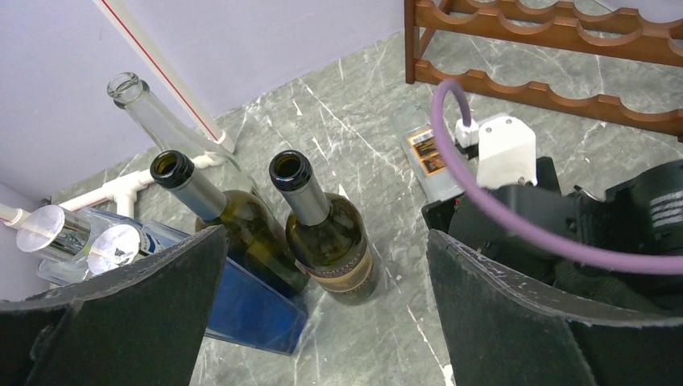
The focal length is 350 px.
If a person nudged the dark bottle at (233, 209) into line with the gripper, toward which side of the image would they nudge it?
Answer: Right.
Looking at this image, would you say the wine bottle at (323, 228) sits more than 7.6 cm from the gripper's fingertips in a direct line? Write 1 for yes and 0 for no.
Answer: 1
Say the robot moves its gripper 6 cm forward in the direction it's pointing. Would the fingertips end up past where they'd be level with the dark bottle at (233, 209)? Write 1 for yes and 0 for no.
Answer: 0
